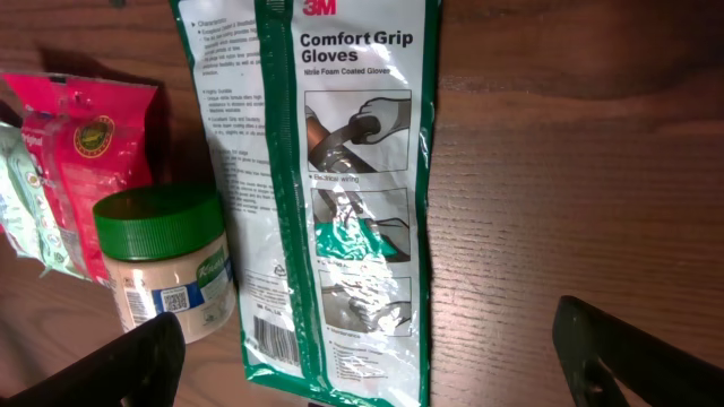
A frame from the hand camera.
1. how far past the point at (375, 185) is the point at (18, 29), depth-wise
Around 7.4 cm, I think.
2. Where along the depth axis is the point at (627, 351), counting from the camera?
Looks like 7.0 cm.
3. Does the point at (419, 113) or the point at (160, 152) sit farther from the camera?
The point at (160, 152) is the more distant one.
4. Depth to the point at (59, 279), please.
Maybe 34.8 cm.
5. is the point at (494, 61) closer than 20 cm to the camera
yes
